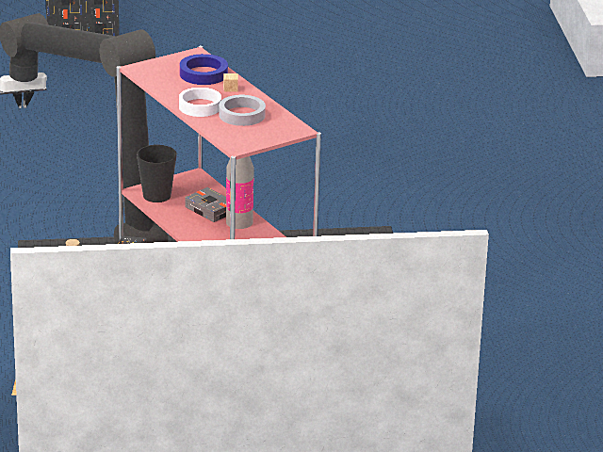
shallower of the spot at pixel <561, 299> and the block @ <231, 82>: The block @ <231, 82>.
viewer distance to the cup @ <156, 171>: 513 cm.
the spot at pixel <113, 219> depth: 701 cm.
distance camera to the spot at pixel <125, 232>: 541 cm.
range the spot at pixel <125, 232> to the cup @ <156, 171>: 33 cm.
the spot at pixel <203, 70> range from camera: 507 cm.
